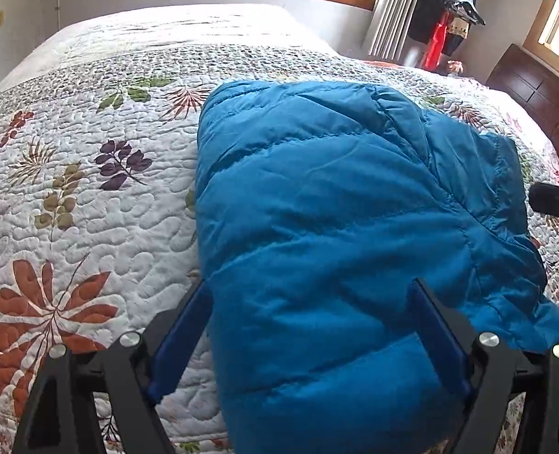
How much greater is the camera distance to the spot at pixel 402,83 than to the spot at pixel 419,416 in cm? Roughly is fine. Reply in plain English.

50 cm more distance.

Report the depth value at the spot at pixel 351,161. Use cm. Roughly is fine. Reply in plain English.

Its depth is about 16 cm.

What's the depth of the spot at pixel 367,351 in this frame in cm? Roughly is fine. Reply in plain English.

Estimated at 11 cm.

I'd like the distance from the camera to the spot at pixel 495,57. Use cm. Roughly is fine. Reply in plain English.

164 cm.

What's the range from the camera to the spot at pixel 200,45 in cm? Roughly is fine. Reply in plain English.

About 51 cm.

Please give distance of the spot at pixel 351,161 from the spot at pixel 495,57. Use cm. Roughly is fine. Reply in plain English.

Best guess: 279 cm.

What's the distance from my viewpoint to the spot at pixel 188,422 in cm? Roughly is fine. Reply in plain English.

14 cm from the camera.

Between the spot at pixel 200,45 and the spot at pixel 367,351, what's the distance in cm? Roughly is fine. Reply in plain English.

Just about 64 cm.

